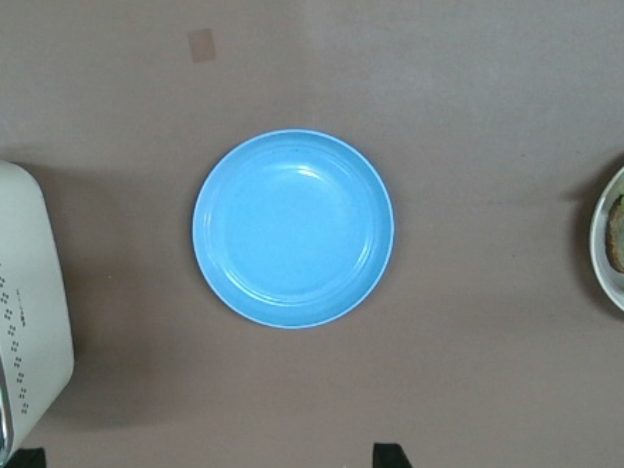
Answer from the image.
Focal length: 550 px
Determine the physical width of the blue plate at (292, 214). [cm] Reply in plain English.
Measured across, the blue plate at (292, 214) comes to 19.8 centimetres.
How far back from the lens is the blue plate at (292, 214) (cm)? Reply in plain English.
The blue plate at (292, 214) appears at a camera distance of 55.2 centimetres.
